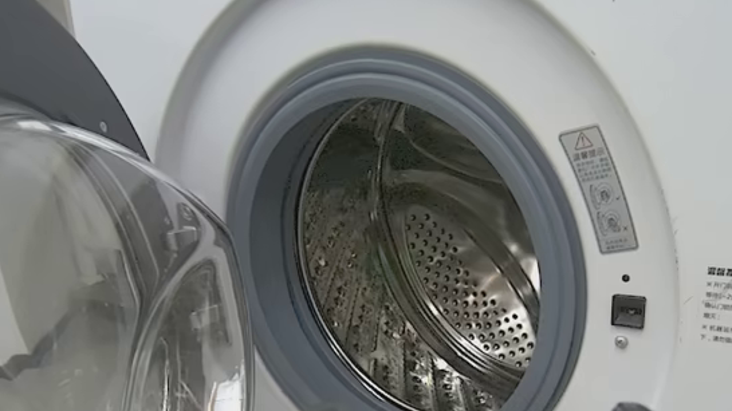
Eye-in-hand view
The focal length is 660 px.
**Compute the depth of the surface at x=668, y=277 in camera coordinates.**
around 0.385m

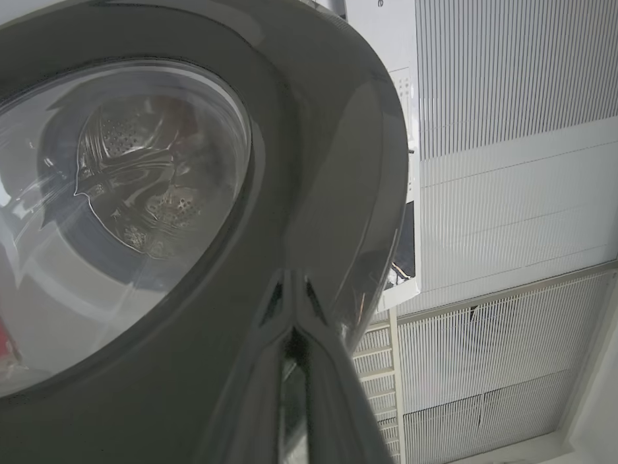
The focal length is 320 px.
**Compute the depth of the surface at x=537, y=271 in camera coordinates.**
around 1.615m

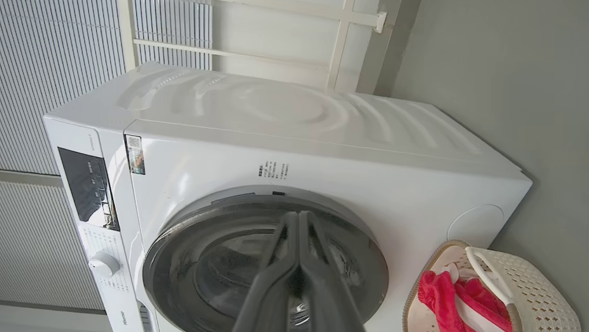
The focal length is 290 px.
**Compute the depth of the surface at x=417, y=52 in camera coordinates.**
around 1.072m

